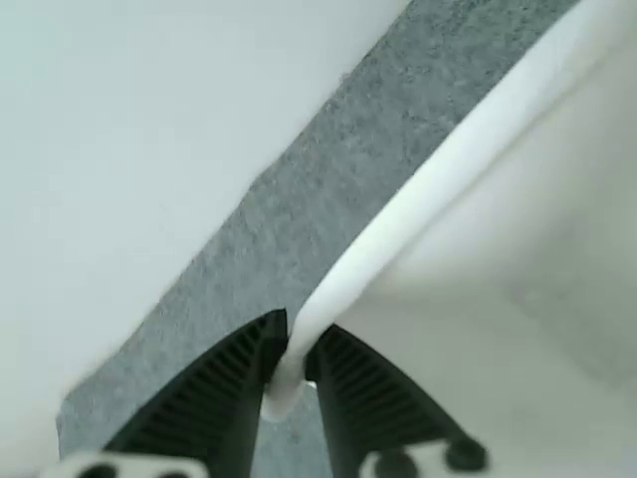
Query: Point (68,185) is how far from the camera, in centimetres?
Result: Somewhere near 34.6 cm.
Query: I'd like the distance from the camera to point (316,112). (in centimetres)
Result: It's roughly 35.8 cm from the lens.
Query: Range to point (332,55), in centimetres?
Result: About 33.4 cm from the camera.
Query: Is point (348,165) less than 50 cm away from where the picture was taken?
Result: Yes.
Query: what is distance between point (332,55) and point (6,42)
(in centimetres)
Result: Around 20.9 cm.
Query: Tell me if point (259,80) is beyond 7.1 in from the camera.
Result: Yes.
